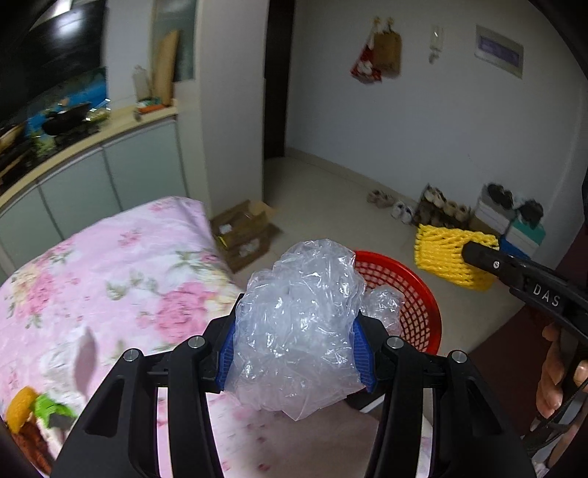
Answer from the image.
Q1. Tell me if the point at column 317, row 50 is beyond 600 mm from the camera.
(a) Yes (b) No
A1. a

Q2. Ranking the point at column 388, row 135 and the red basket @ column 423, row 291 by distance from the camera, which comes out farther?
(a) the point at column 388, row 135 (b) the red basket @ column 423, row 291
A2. a

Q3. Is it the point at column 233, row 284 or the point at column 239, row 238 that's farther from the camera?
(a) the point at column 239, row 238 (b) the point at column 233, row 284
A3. a

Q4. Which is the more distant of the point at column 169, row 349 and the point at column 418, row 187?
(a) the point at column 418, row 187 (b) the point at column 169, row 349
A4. a

